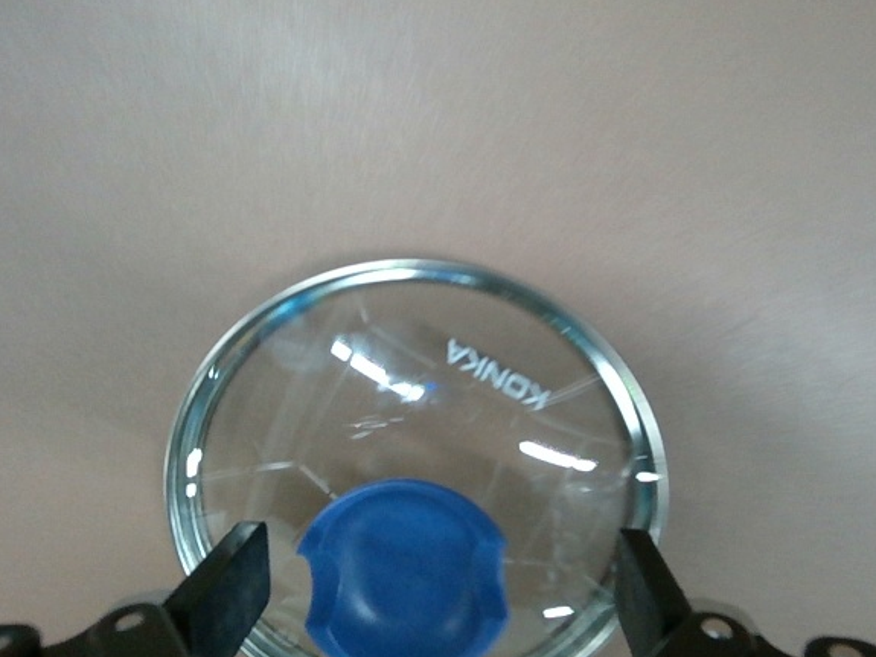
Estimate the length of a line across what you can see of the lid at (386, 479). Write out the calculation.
Actual size ~ 17.4 cm
Edge pixels: (166, 479), (663, 479)
Size in the image = 663 - 166 = 497 px
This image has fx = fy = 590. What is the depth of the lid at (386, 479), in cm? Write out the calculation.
Depth = focal length * actual size / size in the image = 590 * 17.4 / 497 = 20.7 cm
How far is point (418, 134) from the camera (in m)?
0.185
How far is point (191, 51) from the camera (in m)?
0.178
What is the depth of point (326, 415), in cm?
20.2
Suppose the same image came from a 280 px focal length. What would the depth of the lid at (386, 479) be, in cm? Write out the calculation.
Depth = focal length * actual size / size in the image = 280 * 17.4 / 497 = 9.8 cm
